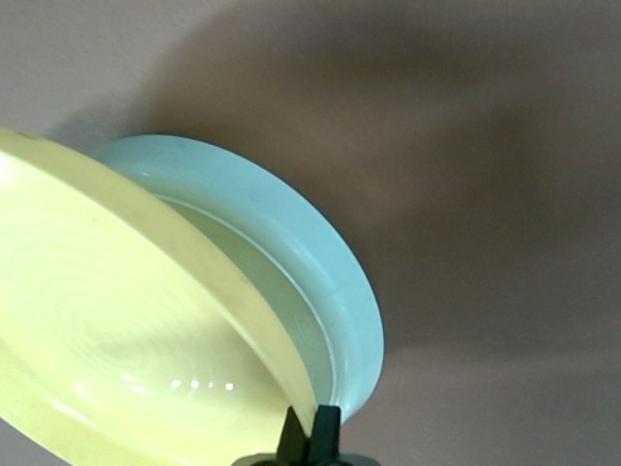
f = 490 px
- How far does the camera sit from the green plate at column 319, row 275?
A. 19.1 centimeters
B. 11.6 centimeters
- A
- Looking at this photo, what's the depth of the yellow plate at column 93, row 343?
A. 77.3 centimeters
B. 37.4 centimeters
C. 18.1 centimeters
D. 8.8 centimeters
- C
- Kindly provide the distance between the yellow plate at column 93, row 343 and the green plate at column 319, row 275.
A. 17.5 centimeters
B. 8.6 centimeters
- B
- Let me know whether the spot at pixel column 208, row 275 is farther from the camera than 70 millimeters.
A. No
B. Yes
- B
